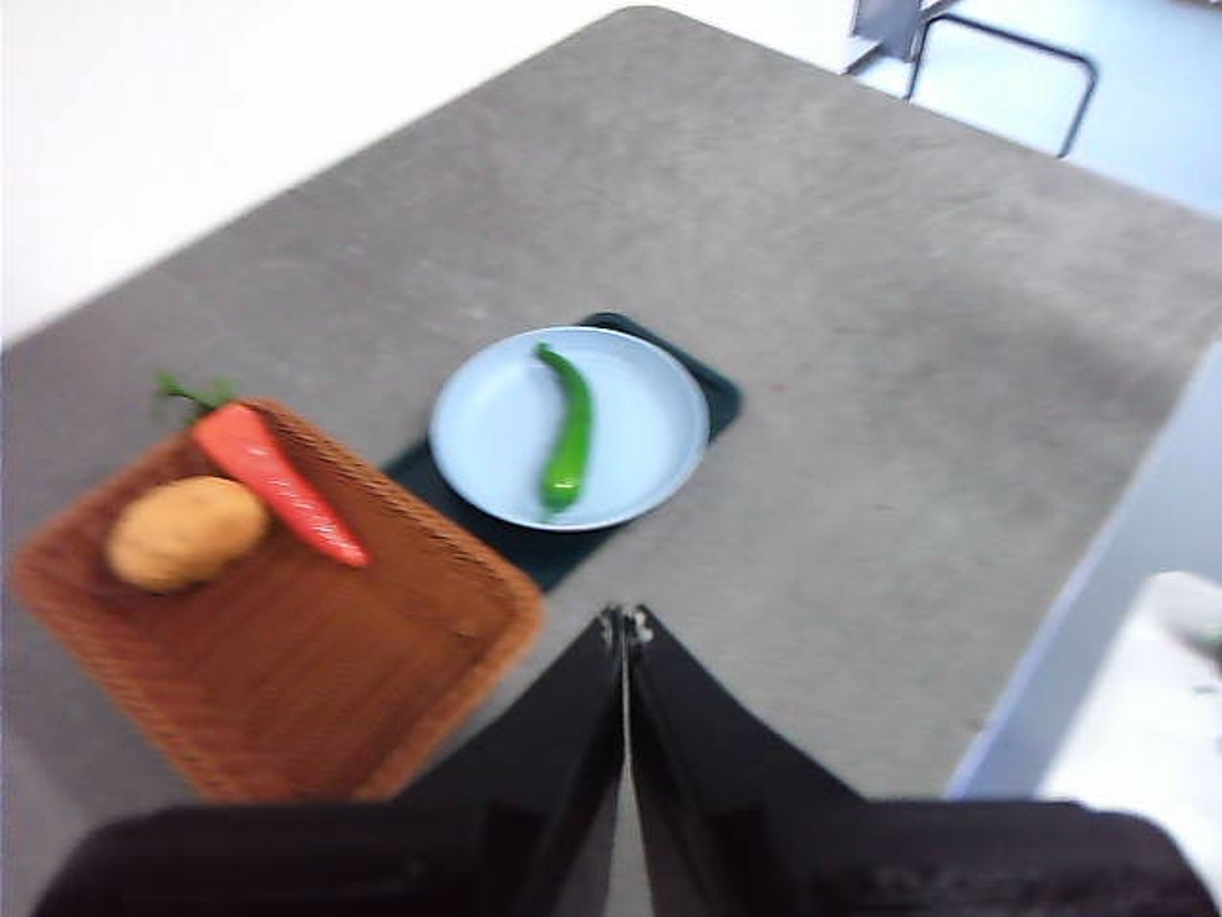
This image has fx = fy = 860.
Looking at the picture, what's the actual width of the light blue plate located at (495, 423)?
Approximately 210 mm.
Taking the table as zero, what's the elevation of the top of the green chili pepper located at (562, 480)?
Its top is 20 mm up.
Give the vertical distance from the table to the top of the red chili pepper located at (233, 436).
It reaches 78 mm.
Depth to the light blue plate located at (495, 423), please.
Depth: 674 mm.
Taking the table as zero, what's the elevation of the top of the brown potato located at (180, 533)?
It reaches 69 mm.
